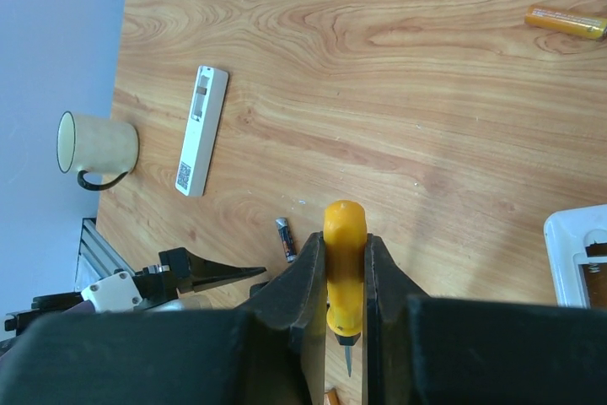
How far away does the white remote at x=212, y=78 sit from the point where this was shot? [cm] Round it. Approx. 40 cm.
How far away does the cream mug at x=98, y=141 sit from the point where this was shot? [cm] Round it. Approx. 51 cm.
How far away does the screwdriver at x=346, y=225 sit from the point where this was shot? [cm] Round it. Approx. 12 cm.
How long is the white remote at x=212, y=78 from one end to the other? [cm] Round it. Approx. 15 cm.
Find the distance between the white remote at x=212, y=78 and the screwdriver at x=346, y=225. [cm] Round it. Approx. 34 cm.
